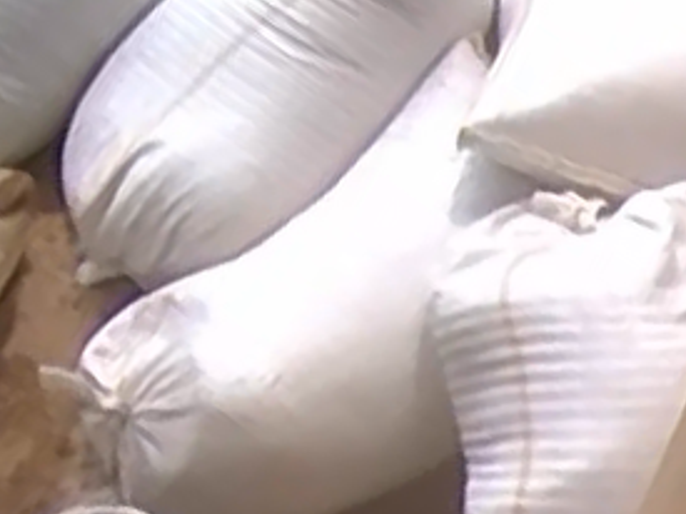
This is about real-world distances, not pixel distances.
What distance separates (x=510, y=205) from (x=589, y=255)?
0.13 meters

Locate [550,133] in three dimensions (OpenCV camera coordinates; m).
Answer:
(0.189, -0.113, 1.370)

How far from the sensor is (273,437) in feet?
4.43

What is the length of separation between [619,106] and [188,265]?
46.3 cm

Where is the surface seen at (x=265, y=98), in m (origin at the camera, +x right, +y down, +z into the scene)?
(-0.077, -0.159, 1.515)

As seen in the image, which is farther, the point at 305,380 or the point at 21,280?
the point at 21,280

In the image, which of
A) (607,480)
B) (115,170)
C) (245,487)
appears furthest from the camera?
(115,170)

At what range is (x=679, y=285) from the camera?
122.0 cm

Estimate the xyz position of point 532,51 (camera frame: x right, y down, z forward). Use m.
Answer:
(0.185, -0.200, 1.459)

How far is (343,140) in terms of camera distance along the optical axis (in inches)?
61.62

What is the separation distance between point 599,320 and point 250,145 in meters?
0.46

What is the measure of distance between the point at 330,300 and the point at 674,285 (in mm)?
335

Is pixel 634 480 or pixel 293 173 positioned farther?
pixel 293 173

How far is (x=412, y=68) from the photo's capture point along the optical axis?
159.1 cm

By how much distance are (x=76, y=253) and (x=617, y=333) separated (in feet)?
2.09

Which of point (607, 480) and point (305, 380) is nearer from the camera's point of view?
point (607, 480)

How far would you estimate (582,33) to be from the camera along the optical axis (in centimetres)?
146.9

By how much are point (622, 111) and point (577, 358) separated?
0.31 m

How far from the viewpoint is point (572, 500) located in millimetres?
1172

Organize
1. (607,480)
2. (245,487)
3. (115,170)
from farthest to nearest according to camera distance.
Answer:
(115,170) → (245,487) → (607,480)

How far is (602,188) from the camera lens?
1.38m

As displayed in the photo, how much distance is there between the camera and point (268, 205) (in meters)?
1.52

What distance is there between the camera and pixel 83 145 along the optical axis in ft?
4.88
